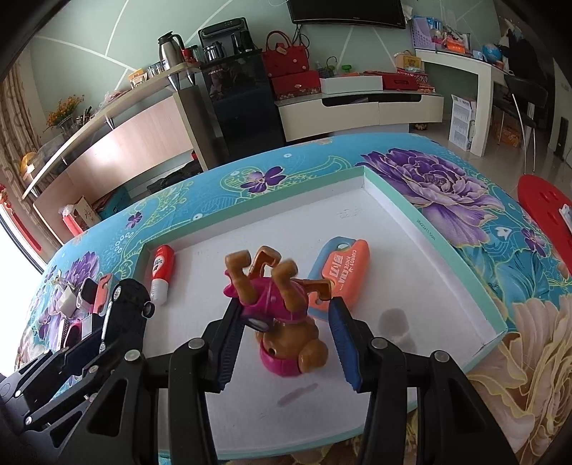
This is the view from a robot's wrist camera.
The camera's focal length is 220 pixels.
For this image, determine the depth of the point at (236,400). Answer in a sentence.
It's about 0.126 m away.
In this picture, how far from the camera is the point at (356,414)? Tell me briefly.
0.105 m from the camera.
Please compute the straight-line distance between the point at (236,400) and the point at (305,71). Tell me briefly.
Straight line: 1.534 m.
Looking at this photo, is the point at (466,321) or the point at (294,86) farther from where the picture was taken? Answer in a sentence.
The point at (294,86) is the more distant one.
